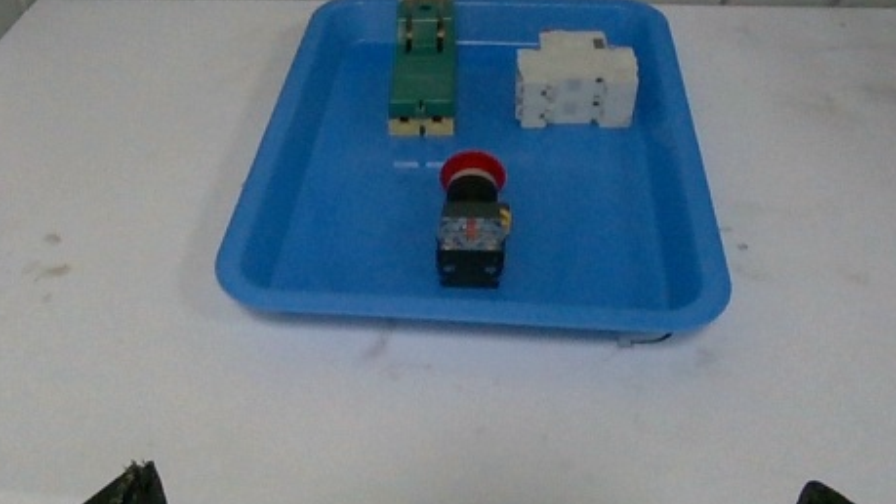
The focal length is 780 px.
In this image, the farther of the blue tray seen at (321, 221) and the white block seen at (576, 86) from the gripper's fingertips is the white block.
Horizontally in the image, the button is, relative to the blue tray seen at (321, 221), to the right.
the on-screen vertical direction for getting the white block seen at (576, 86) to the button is down
